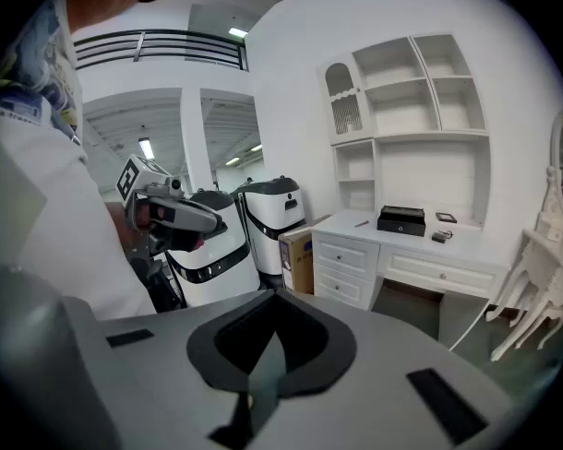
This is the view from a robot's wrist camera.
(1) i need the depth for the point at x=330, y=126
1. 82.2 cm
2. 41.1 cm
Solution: 1.
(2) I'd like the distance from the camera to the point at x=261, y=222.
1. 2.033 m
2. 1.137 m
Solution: 2.
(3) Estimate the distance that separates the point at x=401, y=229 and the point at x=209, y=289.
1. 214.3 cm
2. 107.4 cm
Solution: 2.
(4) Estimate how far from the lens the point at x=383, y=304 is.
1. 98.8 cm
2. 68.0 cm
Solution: 1.
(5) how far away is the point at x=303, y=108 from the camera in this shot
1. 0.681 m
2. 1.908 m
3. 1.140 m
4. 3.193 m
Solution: 3.
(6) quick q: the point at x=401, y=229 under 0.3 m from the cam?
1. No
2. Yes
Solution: 1.
